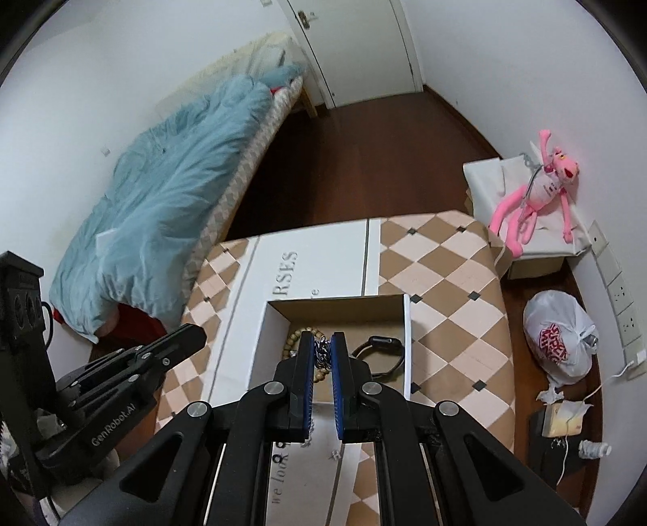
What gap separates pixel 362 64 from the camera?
157.1cm

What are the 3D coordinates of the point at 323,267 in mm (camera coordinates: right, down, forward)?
(4, -13, 409)

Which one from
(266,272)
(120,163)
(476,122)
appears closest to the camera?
(266,272)

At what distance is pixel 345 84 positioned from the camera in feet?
5.774

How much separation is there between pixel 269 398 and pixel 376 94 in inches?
98.93

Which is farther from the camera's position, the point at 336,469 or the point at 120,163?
the point at 120,163

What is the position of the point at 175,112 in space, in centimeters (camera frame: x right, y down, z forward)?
(-114.9, -127.8, 140.3)

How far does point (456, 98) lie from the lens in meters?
1.157

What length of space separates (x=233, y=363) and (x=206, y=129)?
3.381 feet

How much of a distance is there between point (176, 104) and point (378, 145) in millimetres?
1945

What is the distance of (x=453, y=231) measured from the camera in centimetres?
35.8

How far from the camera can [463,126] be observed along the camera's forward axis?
1.228 meters

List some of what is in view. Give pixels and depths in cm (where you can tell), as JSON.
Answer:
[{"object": "black watch", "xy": [377, 352], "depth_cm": 30.2}, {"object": "silver chain", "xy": [322, 355]}, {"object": "bed", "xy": [162, 194], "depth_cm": 54.7}, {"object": "cardboard box", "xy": [258, 344], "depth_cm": 29.1}, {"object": "pink plush toy", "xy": [533, 190]}]

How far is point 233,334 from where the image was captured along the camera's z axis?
396mm

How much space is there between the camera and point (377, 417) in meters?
0.065

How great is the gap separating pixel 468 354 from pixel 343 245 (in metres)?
0.261

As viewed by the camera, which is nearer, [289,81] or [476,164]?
[476,164]

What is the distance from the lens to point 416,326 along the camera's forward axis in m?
0.303
